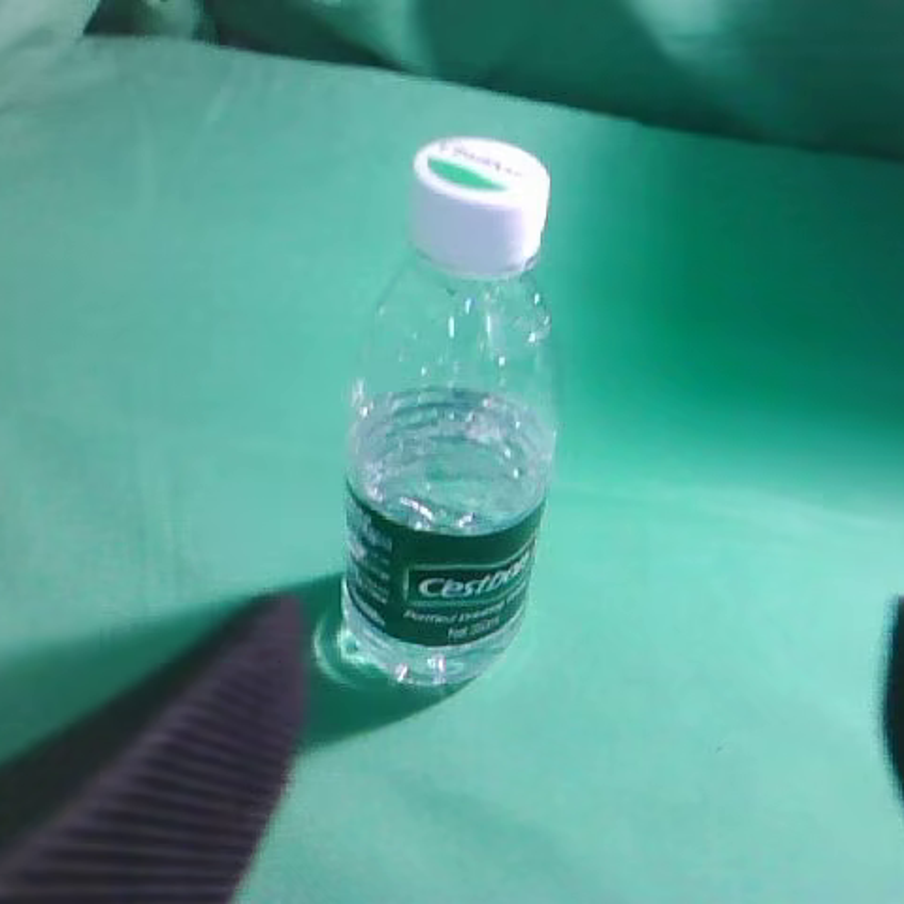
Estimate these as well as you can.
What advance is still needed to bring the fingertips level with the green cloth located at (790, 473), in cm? 28.7 cm
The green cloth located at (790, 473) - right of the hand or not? yes
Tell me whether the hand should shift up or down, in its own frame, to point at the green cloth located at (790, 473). down
